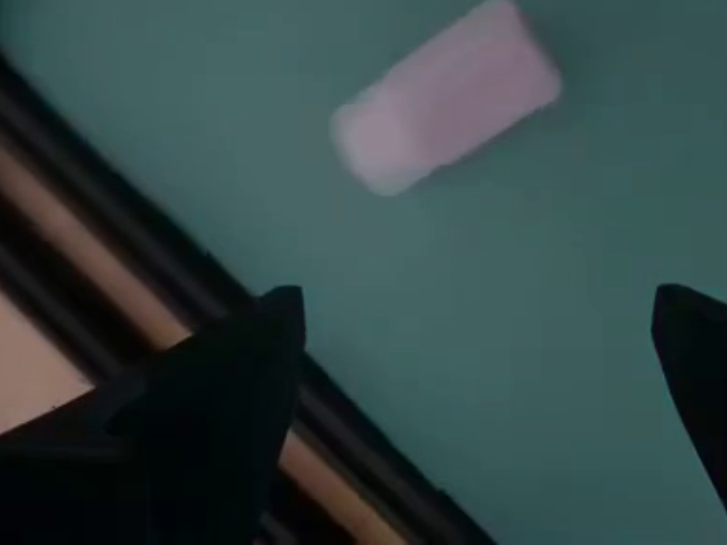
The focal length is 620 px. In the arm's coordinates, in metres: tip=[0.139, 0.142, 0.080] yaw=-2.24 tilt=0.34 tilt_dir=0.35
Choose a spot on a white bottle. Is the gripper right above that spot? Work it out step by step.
White bottle: pixel (448, 90)
Spot straight below the gripper: (541, 220)
Offset right in the picture ≈ -0.026 m
Offset up in the picture ≈ 0.041 m
Picture right, in the arm's axes = (cos(yaw), sin(yaw)) = (cos(-2.24), sin(-2.24)) = (-0.620, -0.784)
Picture up, in the arm's axes = (-sin(yaw), cos(yaw)) = (0.784, -0.620)
Move = offset right * picture right + offset up * picture up = -0.026 * (-0.620, -0.784) + 0.041 * (0.784, -0.620) = (0.048, -0.005) m
Goal = tip + move = (0.139, 0.142) + (0.048, -0.005) = (0.187, 0.137) m
Distance to move = sqrt(0.048^2 + (-0.005)^2) = 0.048 m
Lined up (within 0.02 m)? 0.048 >= 0.02, so no
